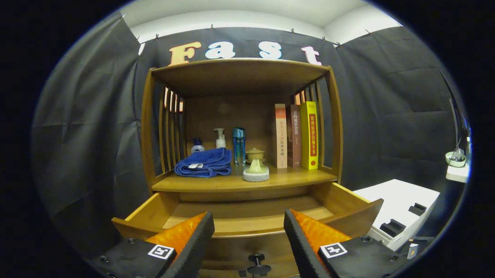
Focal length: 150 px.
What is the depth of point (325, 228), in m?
0.10
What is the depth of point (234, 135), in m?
0.65
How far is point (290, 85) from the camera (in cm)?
54.1
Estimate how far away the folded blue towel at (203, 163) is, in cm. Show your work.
Real size ≈ 18.7 cm
Edges: (175, 166), (231, 161)
Size in the image = √((231 - 175)² + (166 - 161)²) = 56 px
Distance = focal length · real size / size in the image = 150 · 18.7 / 56 = 50.1 cm
